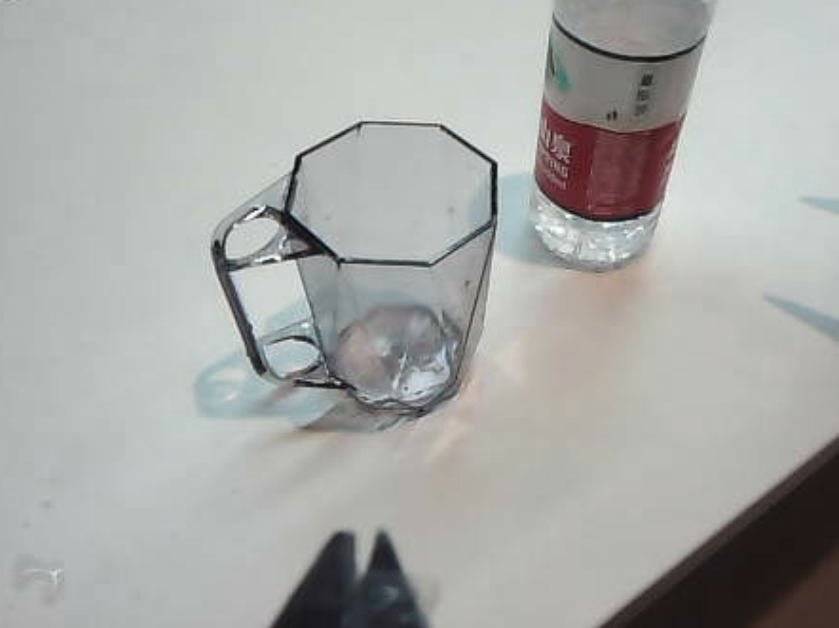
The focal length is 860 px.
Is the gripper going to be short of the mug located at 374,266 even after moving 110 mm in the direction it points? Format: JSON

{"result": true}

Does the direction the gripper faces take it within 46 mm of the mug located at 374,266? Format: JSON

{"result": false}

